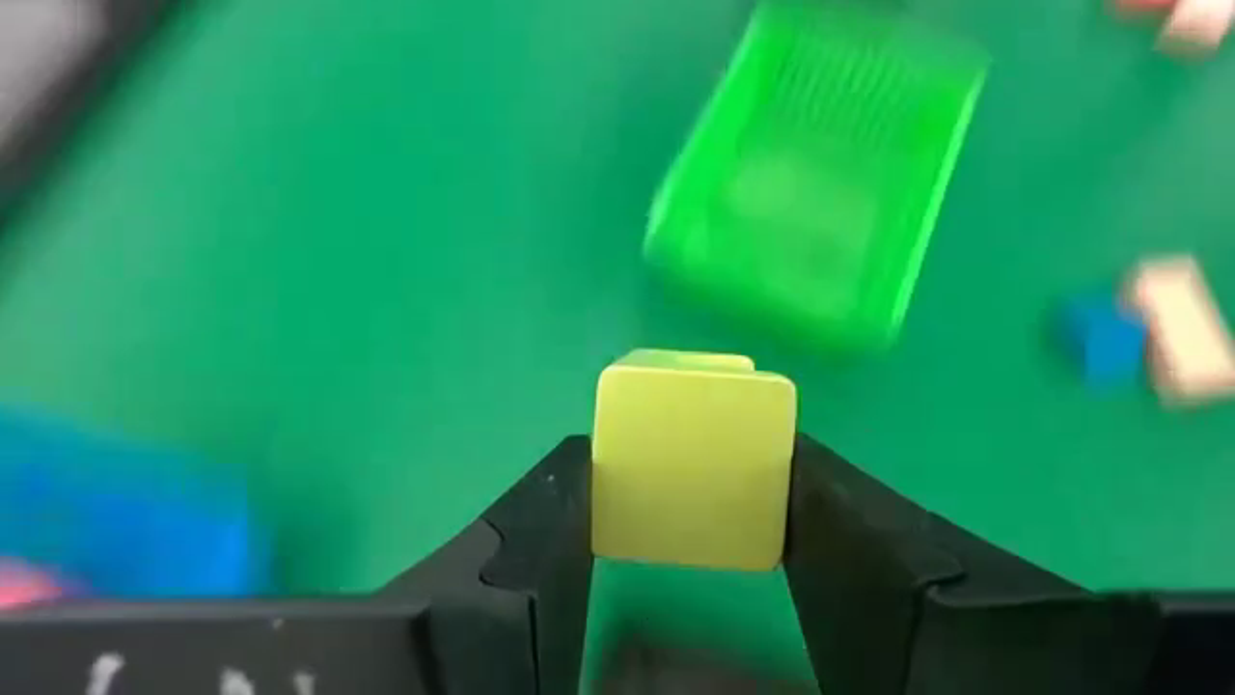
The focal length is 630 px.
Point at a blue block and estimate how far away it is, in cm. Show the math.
Position in the image: (1104, 329)
Opposite edges: (1068, 340), (1145, 340)
Apparent size = 1145 - 1068 = 77 px
Physical size ≈ 3.5 cm
Distance from the camera = focal length × physical size / apparent size = 630 × 3.5 / 77 = 28.6 cm
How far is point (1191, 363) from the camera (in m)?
0.286
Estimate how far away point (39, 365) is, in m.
0.286
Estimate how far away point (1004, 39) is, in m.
0.374
